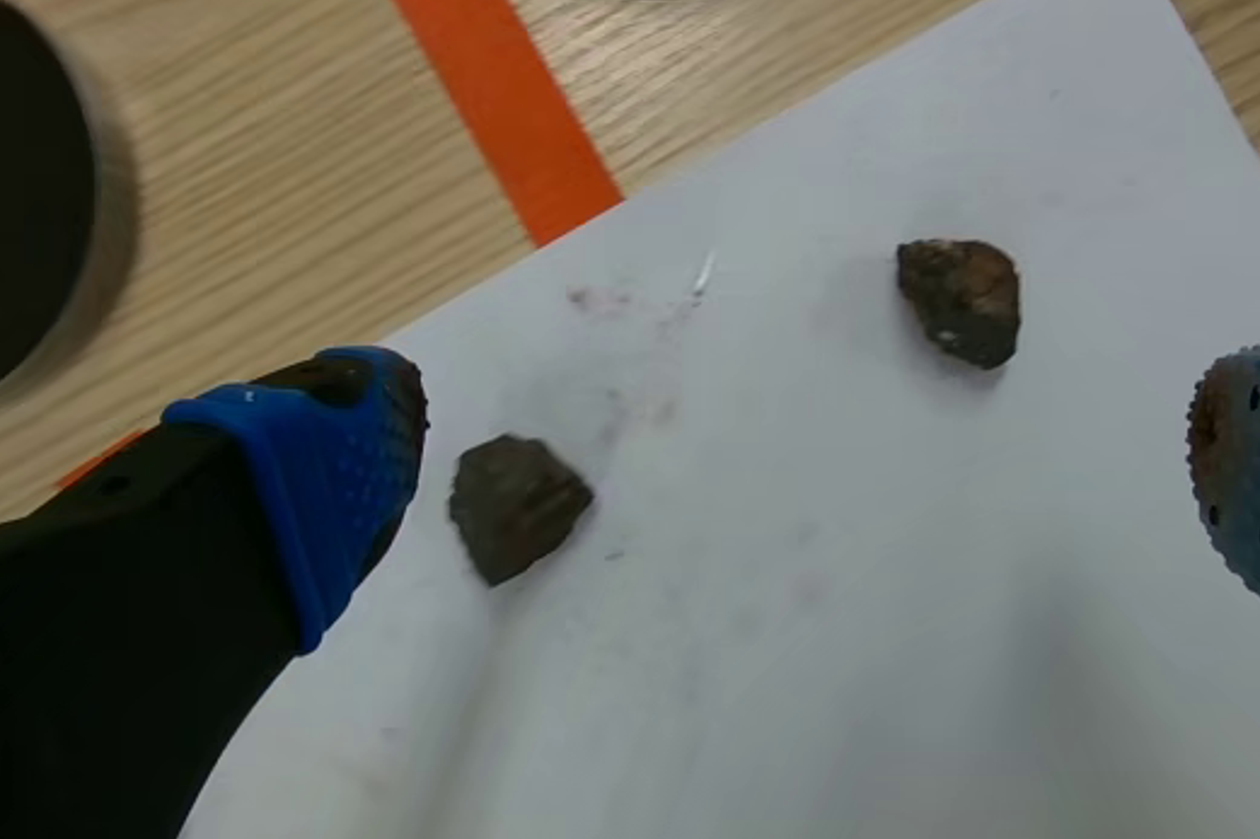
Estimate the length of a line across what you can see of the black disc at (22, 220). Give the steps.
Physical size ≈ 6.7 cm
Endpoints: (22, 13), (22, 361)
Size in pixels = 361 − 13 = 348 px
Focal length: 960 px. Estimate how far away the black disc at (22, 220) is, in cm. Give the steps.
Depth = focal length × physical size / size in pixels = 960 × 6.7 / 348 = 18.5 cm
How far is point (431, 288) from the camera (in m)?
0.186
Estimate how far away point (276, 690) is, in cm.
18.1
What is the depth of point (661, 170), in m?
0.189
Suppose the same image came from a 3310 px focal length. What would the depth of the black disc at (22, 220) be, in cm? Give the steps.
Depth = focal length × physical size / size in pixels = 3310 × 6.7 / 348 = 63.7 cm
